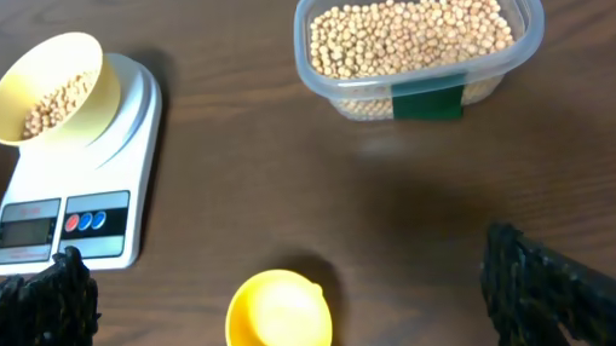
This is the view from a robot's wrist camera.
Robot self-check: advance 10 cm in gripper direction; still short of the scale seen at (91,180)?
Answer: yes
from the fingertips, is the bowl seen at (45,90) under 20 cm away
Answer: no
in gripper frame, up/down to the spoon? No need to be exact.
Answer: Target offset 14 cm down.
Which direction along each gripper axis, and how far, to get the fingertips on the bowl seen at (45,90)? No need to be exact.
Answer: Using the gripper's own axes, the move from the fingertips to the bowl seen at (45,90) is 23 cm left, 5 cm down and 30 cm forward.
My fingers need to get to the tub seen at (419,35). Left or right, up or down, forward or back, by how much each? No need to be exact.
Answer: 11 cm right, 2 cm up and 23 cm forward, relative to the hand.
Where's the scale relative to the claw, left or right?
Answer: Left!
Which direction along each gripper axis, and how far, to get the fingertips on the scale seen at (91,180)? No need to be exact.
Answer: Measured from the fingertips in the gripper's own frame, the scale seen at (91,180) lies 16 cm left, 11 cm down and 23 cm forward.
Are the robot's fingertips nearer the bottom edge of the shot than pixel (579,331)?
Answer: No.
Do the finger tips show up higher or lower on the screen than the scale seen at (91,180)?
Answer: The finger tips are lower in the photo.
